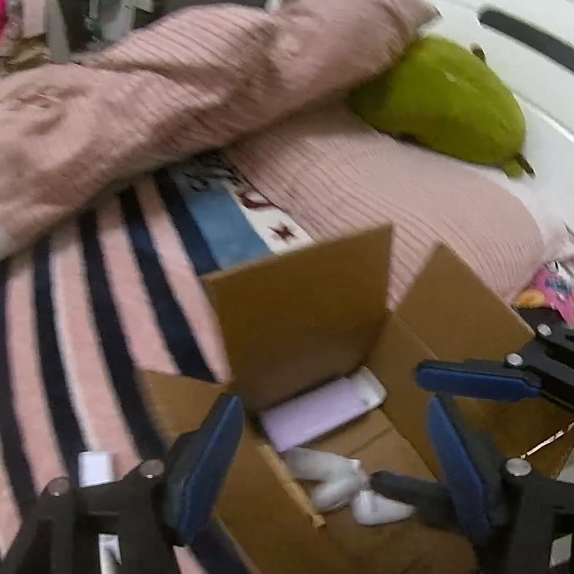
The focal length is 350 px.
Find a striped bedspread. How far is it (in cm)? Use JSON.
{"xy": [52, 321], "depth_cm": 28.1}
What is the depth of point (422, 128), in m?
0.523
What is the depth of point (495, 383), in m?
0.147
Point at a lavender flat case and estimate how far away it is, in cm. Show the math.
Pixel: (322, 414)
Edges: (315, 390), (333, 431)
Apparent size = sqrt((333 - 315)^2 + (431 - 390)^2) = 45 px
Actual size: about 3.8 cm
Depth = focal length * actual size / apparent size = 350 * 3.8 / 45 = 29.6 cm
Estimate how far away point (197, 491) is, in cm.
7.7
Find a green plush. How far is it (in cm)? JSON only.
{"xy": [444, 104], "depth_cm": 47.7}
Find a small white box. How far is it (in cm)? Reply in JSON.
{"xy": [96, 467], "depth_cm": 21.0}
